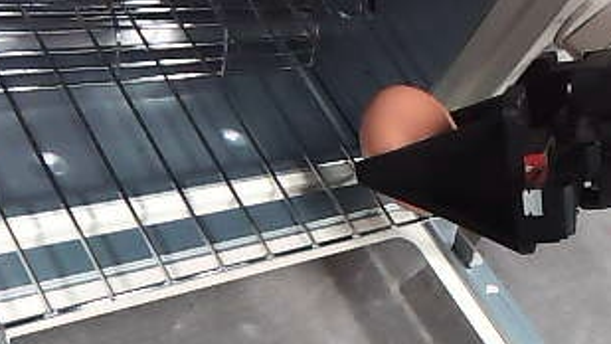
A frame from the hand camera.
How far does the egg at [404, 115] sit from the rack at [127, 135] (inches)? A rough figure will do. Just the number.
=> 5
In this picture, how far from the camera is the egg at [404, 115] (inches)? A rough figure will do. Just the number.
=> 15
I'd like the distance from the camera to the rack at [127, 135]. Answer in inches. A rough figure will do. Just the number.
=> 17
